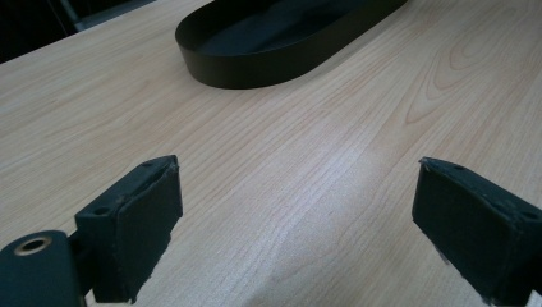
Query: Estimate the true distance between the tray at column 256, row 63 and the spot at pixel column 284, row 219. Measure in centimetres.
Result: 12.9
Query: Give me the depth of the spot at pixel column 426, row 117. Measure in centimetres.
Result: 18.2
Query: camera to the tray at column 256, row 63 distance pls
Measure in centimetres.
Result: 21.9
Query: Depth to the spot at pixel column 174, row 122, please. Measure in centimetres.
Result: 22.3
